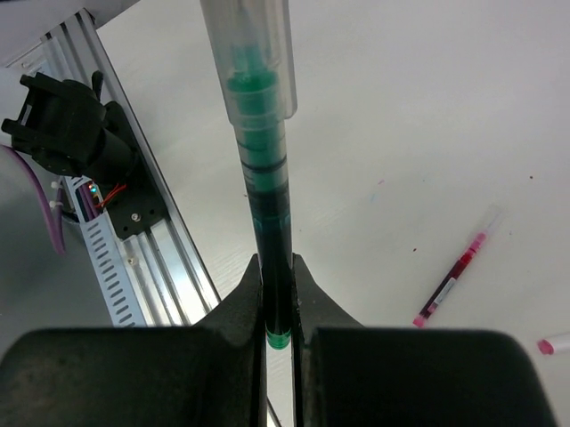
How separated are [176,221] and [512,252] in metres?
0.365

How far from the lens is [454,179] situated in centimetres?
36.4

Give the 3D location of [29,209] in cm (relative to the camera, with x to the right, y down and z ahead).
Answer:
(-35.7, -0.7, 48.5)

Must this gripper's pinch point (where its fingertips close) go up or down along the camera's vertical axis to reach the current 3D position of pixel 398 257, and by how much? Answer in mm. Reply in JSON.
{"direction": "down", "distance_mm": 24}

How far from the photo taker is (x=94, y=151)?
37.7 cm

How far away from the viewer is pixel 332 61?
434 millimetres

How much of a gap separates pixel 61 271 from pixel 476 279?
487 millimetres

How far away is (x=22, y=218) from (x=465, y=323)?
570 millimetres

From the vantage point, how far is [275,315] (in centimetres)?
11.2

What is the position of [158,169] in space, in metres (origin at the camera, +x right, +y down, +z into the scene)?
(-0.162, -0.058, 0.452)

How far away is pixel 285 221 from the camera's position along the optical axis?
0.087 meters

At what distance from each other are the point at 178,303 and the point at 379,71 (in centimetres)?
36.2

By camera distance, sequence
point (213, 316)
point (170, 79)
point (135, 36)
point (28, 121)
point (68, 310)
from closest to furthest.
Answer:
1. point (213, 316)
2. point (28, 121)
3. point (68, 310)
4. point (170, 79)
5. point (135, 36)

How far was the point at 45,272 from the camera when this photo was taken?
0.452 m

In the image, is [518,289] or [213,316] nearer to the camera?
[213,316]

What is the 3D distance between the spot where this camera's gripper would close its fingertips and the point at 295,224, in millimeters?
244

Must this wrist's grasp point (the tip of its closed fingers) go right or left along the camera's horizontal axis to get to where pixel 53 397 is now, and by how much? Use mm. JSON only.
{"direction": "left", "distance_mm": 19}

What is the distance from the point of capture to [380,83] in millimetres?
412

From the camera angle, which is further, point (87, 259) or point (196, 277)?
point (87, 259)

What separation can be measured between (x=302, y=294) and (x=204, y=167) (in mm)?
363

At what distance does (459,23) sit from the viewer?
1.339ft

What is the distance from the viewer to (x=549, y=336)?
311mm

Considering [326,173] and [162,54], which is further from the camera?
[162,54]

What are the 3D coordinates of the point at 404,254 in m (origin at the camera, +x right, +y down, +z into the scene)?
(0.125, 0.042, 0.357)

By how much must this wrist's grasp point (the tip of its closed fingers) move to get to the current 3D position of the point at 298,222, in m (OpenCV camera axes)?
(0.019, -0.011, 0.243)

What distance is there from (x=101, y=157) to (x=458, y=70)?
1.368ft

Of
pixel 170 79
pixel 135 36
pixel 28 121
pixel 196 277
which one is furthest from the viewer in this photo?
pixel 135 36
